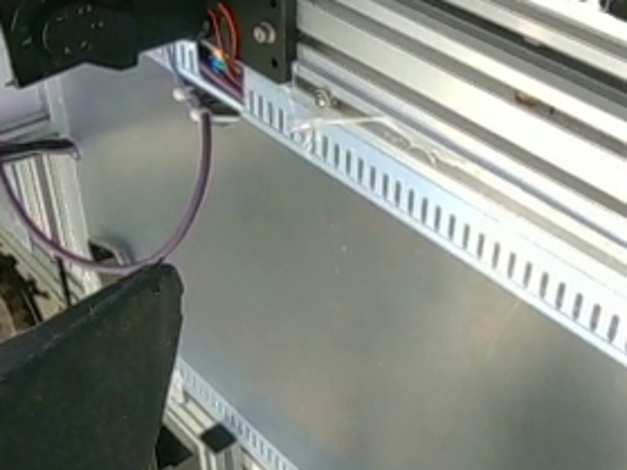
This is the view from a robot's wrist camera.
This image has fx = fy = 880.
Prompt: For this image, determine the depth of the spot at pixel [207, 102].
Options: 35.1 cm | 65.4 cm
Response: 65.4 cm

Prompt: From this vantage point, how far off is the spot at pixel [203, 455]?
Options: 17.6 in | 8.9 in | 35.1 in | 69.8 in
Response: 35.1 in

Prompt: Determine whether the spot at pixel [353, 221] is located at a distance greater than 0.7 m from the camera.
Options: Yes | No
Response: No

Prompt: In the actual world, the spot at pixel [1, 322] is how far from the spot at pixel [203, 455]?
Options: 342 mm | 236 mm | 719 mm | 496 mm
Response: 719 mm

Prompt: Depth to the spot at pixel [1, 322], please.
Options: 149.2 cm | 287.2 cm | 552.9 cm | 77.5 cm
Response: 149.2 cm

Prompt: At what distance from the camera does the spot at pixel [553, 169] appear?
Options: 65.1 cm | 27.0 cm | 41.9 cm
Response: 41.9 cm

